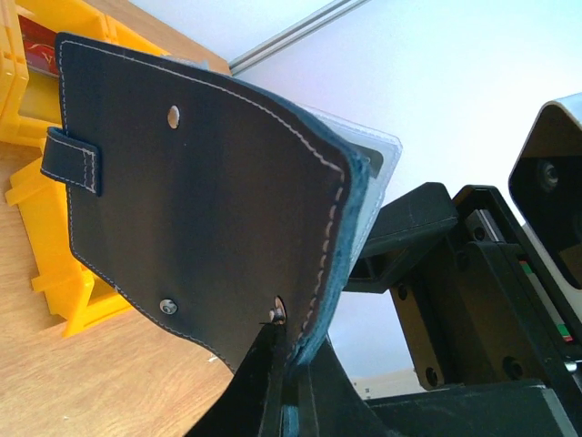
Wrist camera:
**Checking: how far is the spot at pixel (581, 141) from my camera right now? A rough figure will do. Answer in a sentence.**
In camera coordinates, the spot at pixel (581, 141) has a depth of 93 millimetres.

**Checking: how far is the spot at pixel (257, 222) from my camera right now? A rough figure will do. Answer in a sentence.**
In camera coordinates, the spot at pixel (257, 222) has a depth of 99 millimetres.

**Checking: how far is the spot at pixel (396, 49) from my camera right now? A rough figure will do. Answer in a sentence.**
In camera coordinates, the spot at pixel (396, 49) has a depth of 805 millimetres.

**Checking: how far is the spot at pixel (492, 210) from my camera right now? A rough figure will do. Answer in a sentence.**
In camera coordinates, the spot at pixel (492, 210) has a depth of 148 millimetres.

